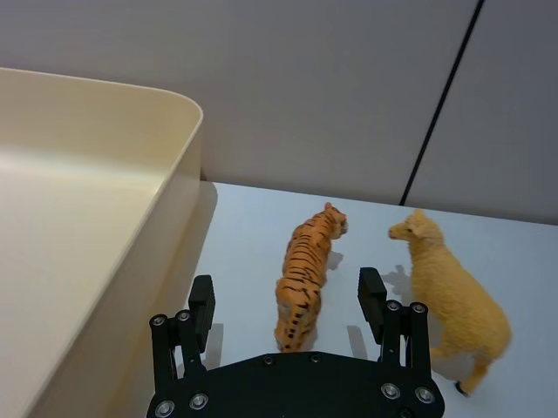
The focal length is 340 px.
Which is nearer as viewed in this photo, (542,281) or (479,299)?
(479,299)

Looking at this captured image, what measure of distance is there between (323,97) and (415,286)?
173mm

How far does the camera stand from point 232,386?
0.340 feet

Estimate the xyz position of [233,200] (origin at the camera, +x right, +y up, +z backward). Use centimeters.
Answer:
(-4.4, 0.7, -31.3)

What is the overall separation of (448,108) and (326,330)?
21.6 centimetres

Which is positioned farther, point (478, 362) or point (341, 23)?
point (341, 23)

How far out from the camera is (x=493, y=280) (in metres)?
0.28

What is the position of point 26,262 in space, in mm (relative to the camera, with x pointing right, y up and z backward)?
(-175, -37, -233)

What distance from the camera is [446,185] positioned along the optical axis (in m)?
0.34

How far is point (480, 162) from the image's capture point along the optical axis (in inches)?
12.83

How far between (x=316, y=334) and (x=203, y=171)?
0.19 m

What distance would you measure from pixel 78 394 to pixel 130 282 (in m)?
0.05

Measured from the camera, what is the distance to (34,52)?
0.905 ft

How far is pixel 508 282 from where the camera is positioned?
28.5cm

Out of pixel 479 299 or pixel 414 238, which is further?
pixel 414 238

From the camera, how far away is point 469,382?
199mm

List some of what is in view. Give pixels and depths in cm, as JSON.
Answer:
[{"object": "sheep", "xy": [453, 300], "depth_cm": 17.4}, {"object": "toy tiger", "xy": [308, 262], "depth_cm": 19.9}]

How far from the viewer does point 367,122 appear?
30.5cm
